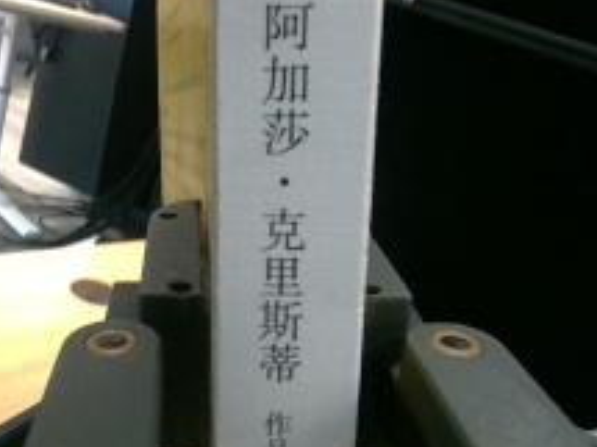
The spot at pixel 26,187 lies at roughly 85.5 inches from the camera.
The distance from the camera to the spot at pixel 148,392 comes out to 2.5 inches.
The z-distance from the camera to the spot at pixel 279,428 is 2.9 inches.
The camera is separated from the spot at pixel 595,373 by 49.9 inches.
